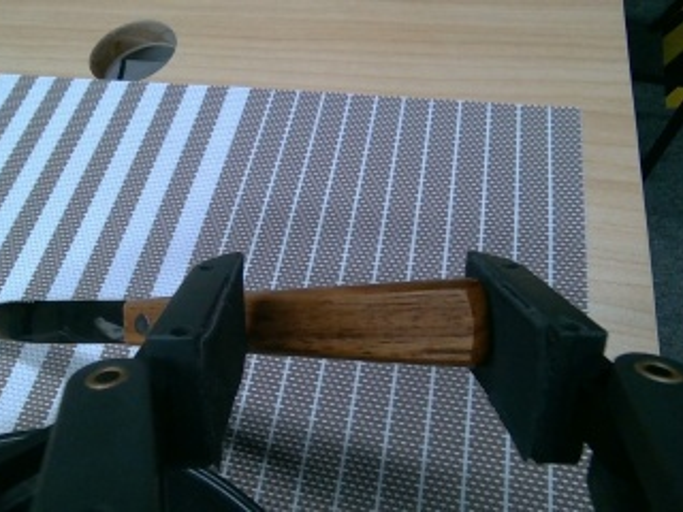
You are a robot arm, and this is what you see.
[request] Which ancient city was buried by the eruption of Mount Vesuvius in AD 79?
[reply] Pompeii
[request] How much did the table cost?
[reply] Can't tell from the photo.
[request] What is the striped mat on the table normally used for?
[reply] Protecting the table under dishes
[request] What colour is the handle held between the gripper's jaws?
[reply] The handle is brown.
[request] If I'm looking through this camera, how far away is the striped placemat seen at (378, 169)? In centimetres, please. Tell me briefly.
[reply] 20.3 centimeters, roughly.
